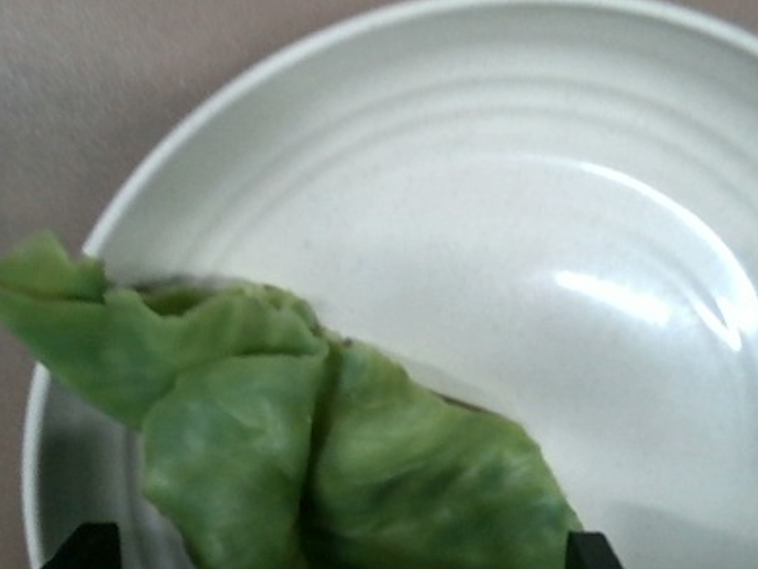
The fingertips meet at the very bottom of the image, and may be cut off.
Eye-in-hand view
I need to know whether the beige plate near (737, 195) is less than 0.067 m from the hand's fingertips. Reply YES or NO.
NO
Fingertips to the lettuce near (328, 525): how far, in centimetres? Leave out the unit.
1.6
